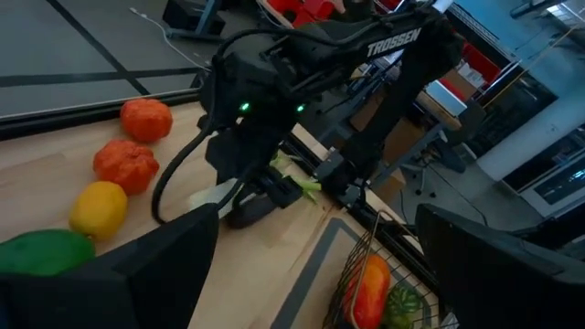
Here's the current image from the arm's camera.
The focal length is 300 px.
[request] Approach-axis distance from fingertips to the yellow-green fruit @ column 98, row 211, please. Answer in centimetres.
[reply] about 19 centimetres
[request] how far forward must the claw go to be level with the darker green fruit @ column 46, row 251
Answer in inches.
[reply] about 5 inches
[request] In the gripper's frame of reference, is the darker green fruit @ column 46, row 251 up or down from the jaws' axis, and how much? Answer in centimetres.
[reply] down: 10 centimetres
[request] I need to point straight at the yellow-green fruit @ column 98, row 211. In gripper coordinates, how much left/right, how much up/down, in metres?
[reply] left: 0.23 metres, down: 0.10 metres
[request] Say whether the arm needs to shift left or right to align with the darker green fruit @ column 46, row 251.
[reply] left
